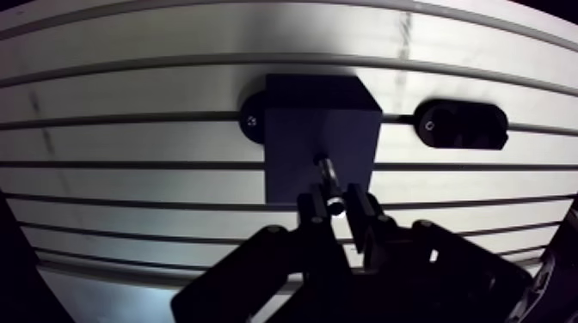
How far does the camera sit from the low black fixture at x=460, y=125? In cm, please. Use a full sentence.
The low black fixture at x=460, y=125 appears at a camera distance of 24.8 cm.
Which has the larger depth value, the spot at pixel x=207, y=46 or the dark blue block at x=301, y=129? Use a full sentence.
Of the two, the spot at pixel x=207, y=46 and the dark blue block at x=301, y=129, the farther is the spot at pixel x=207, y=46.
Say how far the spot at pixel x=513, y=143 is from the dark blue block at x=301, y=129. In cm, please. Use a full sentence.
The Euclidean distance from the spot at pixel x=513, y=143 to the dark blue block at x=301, y=129 measures 25.2 cm.
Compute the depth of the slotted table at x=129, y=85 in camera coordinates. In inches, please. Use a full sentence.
The z-distance from the camera to the slotted table at x=129, y=85 is 10.2 in.
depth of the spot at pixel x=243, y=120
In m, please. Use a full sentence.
From the viewpoint of this photo, the spot at pixel x=243, y=120 is 0.267 m away.
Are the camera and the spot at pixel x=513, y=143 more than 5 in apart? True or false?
True
